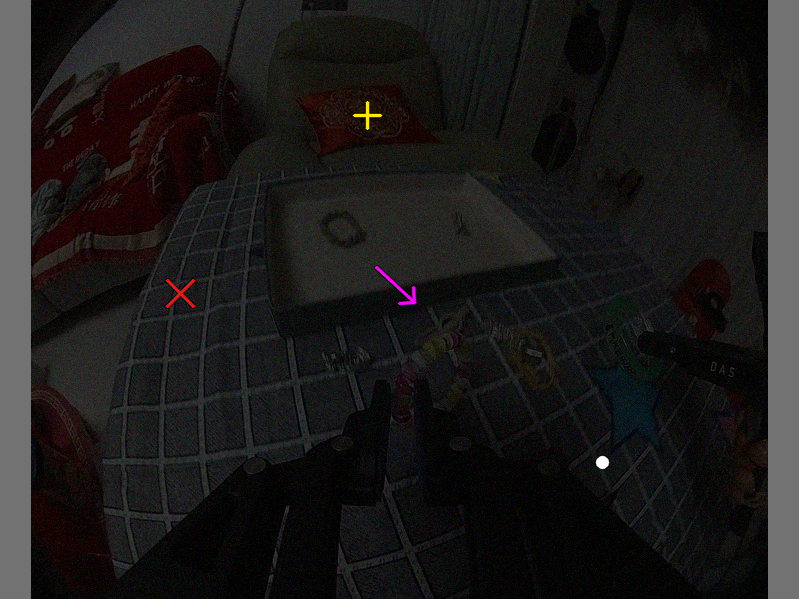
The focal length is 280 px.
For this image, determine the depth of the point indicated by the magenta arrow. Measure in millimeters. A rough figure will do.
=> about 232 mm
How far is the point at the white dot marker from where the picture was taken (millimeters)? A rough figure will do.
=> about 165 mm
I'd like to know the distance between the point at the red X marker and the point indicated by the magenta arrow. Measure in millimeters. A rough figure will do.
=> about 225 mm
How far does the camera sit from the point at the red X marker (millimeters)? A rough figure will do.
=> about 213 mm
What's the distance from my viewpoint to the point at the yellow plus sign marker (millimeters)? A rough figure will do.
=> about 768 mm
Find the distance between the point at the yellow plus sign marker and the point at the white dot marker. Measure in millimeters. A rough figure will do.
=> about 1022 mm
